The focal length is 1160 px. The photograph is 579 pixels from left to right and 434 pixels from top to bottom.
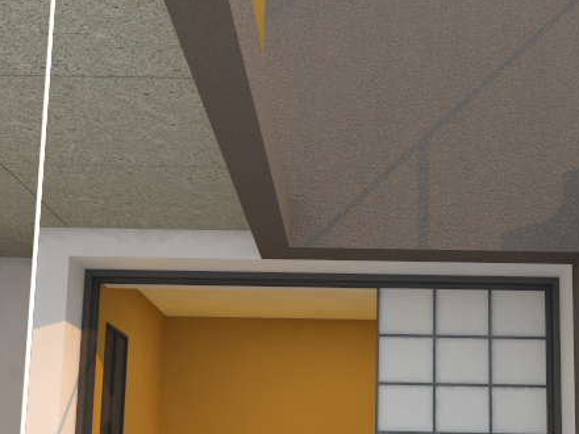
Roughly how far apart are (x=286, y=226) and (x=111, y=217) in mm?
958

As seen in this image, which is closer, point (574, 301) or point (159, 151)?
point (159, 151)

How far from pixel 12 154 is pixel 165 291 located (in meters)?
3.33

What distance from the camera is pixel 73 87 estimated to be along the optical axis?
12.7 feet

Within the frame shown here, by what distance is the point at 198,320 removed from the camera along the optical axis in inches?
356

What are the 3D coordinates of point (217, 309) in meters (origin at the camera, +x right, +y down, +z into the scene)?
(-0.53, 0.70, 8.69)

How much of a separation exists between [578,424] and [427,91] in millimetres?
1790

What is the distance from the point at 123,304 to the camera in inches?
290

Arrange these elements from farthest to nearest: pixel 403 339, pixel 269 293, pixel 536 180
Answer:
pixel 269 293, pixel 403 339, pixel 536 180

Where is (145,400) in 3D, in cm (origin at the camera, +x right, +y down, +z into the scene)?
(-102, 130, 820)

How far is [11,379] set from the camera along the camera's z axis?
262 inches

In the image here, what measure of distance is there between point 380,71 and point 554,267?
134cm

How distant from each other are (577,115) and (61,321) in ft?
9.08

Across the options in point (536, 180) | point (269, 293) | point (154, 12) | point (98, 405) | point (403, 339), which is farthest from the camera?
point (269, 293)

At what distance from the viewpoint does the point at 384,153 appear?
568 centimetres

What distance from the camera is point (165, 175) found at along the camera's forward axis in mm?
4938

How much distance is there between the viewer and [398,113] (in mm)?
5726

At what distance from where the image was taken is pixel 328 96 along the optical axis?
577 cm

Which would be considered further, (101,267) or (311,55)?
(101,267)

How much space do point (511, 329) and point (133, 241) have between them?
207cm

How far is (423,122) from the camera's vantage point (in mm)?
5710

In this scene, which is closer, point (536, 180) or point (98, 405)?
point (536, 180)

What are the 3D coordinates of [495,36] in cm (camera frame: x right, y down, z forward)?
(103, -90, 579)
